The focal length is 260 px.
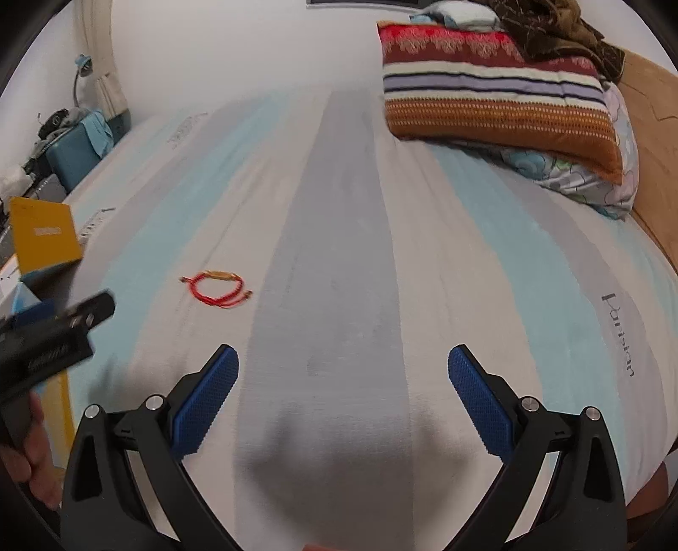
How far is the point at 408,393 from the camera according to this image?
206 mm

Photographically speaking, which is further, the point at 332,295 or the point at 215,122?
the point at 215,122

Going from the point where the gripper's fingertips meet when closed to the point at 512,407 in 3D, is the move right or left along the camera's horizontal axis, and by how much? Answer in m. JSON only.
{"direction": "right", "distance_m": 0.051}

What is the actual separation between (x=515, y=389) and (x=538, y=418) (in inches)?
7.54

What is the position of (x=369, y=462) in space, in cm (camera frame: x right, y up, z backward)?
(1.8, -14.7, -16.8)

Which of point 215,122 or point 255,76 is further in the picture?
point 255,76

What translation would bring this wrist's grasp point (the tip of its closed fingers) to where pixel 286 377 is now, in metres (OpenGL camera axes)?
(-0.054, -0.052, -0.085)

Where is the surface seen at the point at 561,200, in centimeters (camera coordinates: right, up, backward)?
(51.6, 18.3, -44.9)

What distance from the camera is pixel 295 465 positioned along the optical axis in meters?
0.165

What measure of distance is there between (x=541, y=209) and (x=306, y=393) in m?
0.540

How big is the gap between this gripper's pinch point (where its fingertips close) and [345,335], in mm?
116

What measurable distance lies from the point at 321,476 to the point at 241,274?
0.231 m

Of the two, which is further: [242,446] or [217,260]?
[217,260]

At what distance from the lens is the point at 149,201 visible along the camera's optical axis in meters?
0.429

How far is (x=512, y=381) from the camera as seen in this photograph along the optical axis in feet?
0.670

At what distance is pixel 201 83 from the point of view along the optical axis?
0.763 m

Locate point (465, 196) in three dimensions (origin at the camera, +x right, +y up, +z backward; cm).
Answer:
(21.7, 14.6, -42.5)

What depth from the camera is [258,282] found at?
284 millimetres

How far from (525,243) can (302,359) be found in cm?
36.4

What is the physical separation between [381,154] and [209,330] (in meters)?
0.491

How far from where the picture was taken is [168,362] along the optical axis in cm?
21.2

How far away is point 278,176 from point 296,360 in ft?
1.202

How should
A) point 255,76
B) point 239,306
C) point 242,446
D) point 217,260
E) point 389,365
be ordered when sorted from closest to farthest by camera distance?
point 242,446 < point 389,365 < point 239,306 < point 217,260 < point 255,76

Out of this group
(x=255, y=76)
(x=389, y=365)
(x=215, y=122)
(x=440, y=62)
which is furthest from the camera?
(x=255, y=76)

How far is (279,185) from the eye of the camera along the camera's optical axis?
437mm

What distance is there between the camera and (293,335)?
9.54 inches

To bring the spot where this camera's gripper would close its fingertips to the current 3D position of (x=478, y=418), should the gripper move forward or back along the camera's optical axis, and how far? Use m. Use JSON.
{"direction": "back", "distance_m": 0.053}
